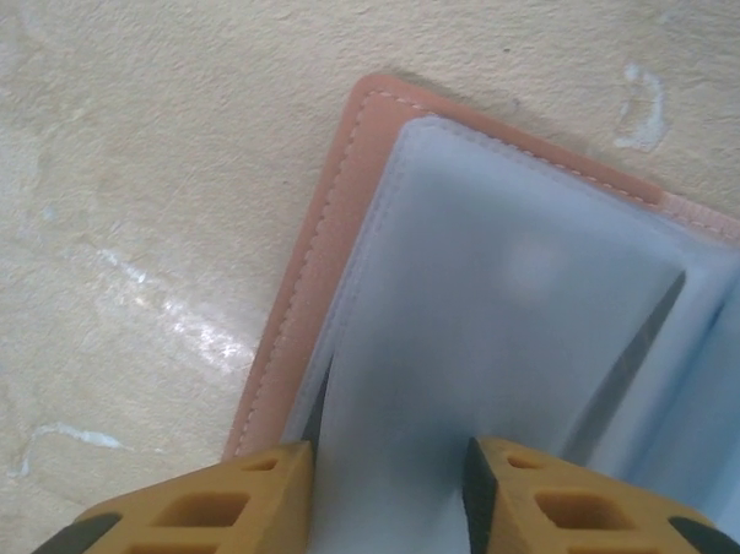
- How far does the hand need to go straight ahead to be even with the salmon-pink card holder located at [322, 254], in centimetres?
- About 1.9 cm.
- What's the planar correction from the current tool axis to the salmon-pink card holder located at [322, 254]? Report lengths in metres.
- Left 0.014 m, up 0.036 m.
